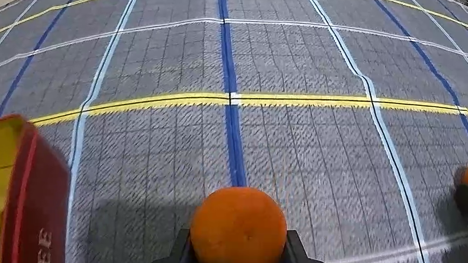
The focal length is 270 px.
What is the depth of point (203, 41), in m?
0.211
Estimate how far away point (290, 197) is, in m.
0.144
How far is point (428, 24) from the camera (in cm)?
27.3
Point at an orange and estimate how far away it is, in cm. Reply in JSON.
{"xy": [239, 230], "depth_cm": 9.4}
